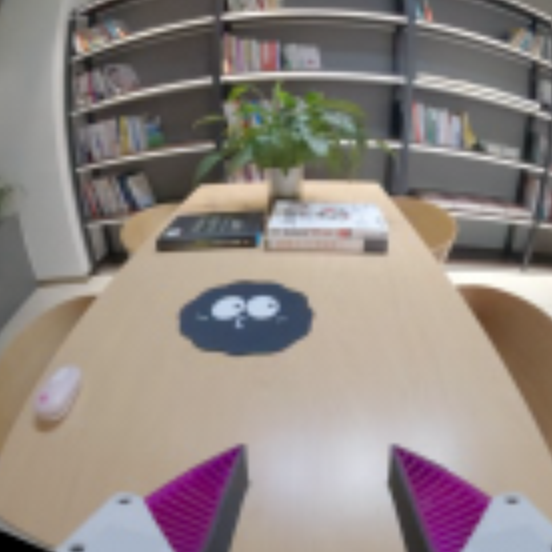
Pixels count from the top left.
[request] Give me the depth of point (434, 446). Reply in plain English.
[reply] Depth: 323 mm.
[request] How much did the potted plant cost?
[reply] I can't tell the plant's price from the photo.
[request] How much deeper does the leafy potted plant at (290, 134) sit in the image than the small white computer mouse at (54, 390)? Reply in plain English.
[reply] It's 424 mm deeper.
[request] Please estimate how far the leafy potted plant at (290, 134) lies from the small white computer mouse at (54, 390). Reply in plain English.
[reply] The distance is about 726 mm.
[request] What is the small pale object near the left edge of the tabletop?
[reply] A computer mouse
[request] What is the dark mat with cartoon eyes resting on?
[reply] The wooden table
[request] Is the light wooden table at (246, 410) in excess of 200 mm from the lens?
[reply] Yes
